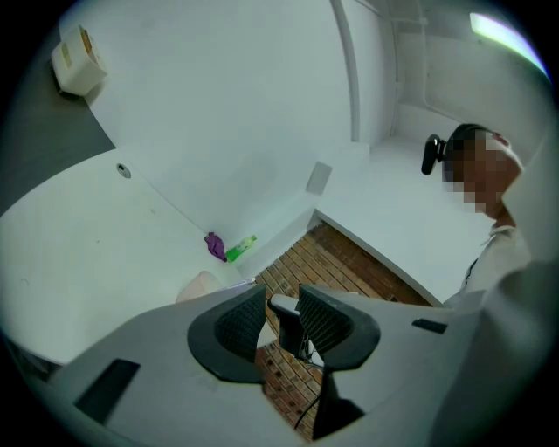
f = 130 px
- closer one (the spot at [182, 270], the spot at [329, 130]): the spot at [182, 270]
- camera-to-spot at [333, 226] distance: 32.8 inches
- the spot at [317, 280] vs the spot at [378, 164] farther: the spot at [378, 164]
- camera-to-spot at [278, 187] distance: 30.5 inches
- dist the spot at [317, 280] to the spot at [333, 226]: 14.1 inches
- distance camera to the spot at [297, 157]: 29.1 inches
